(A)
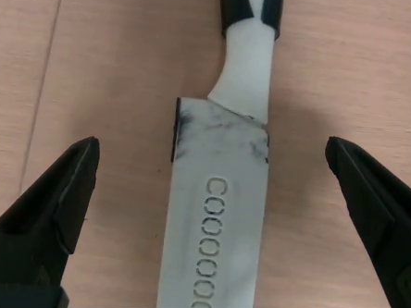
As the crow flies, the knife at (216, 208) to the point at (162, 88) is 6.5 cm.
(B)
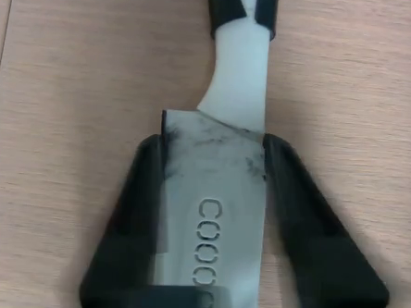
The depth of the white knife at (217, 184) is 11.9 cm.
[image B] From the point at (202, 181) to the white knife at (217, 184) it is 0.6 cm.
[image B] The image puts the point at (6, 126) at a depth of 12.7 cm.
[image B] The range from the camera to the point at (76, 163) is 12.8 cm.
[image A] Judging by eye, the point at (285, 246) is 14.2 cm from the camera.
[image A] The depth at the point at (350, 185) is 11.1 cm.
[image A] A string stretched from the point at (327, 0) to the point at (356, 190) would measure 10.9 cm.
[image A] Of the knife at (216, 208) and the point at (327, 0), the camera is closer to the knife at (216, 208).
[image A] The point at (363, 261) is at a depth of 14.3 cm.
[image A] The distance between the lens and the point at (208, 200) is 12.9 cm.
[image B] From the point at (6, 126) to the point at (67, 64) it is 3.8 cm.
